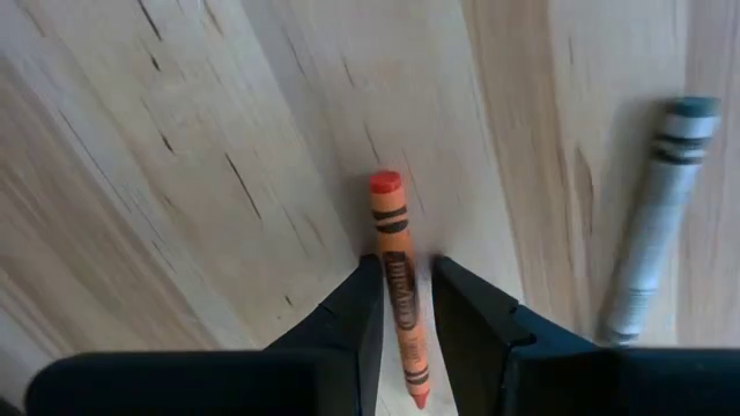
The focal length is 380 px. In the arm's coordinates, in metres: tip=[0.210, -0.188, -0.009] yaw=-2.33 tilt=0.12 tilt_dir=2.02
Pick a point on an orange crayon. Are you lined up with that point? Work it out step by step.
Orange crayon: at (392, 220)
Where the gripper would land: (413, 271)
Error right in the image: about -0.007 m
Error up in the image: about 0.020 m
Image right, in the arm's axes = (cos(yaw), sin(yaw)) = (cos(-2.33), sin(-2.33)) = (-0.688, -0.725)
Image up, in the arm's axes = (-sin(yaw), cos(yaw)) = (0.725, -0.688)
Move = error right * image right + error up * image up = -0.007 * (-0.688, -0.725) + 0.020 * (0.725, -0.688) = (0.019, -0.009) m
New position = tip + move = (0.210, -0.188) + (0.019, -0.009) = (0.229, -0.197) m
Distance to move = sqrt(0.019^2 + (-0.009)^2) = 0.021 m
Lined up (within 0.02 m)? 0.021 >= 0.02, so no
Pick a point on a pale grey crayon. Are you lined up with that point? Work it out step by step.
Pale grey crayon: at (650, 220)
Where the gripper would land: (413, 271)
Error right in the image: about 0.063 m
Error up in the image: about 0.018 m
Image right, in the arm's axes = (cos(yaw), sin(yaw)) = (cos(-2.33), sin(-2.33)) = (-0.688, -0.725)
Image up, in the arm's axes = (-sin(yaw), cos(yaw)) = (0.725, -0.688)
Move = error right * image right + error up * image up = 0.063 * (-0.688, -0.725) + 0.018 * (0.725, -0.688) = (-0.030, -0.058) m
New position = tip + move = (0.210, -0.188) + (-0.030, -0.058) = (0.180, -0.246) m
Distance to move = sqrt((-0.030)^2 + (-0.058)^2) = 0.065 m
Lined up (within 0.02 m)? 0.065 >= 0.02, so no
